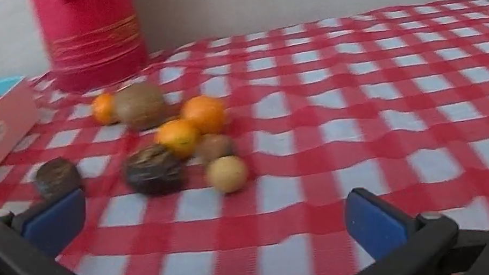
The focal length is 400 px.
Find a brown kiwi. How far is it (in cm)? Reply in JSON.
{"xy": [141, 103], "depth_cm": 37.8}
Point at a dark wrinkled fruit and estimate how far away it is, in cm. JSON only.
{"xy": [154, 170], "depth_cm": 28.1}
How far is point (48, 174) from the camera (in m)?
0.296
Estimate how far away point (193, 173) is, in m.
0.307
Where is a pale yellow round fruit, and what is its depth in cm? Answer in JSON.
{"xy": [227, 174], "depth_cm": 26.6}
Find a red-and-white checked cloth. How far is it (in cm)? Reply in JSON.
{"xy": [415, 108], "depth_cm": 32.1}
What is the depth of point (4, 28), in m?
0.667
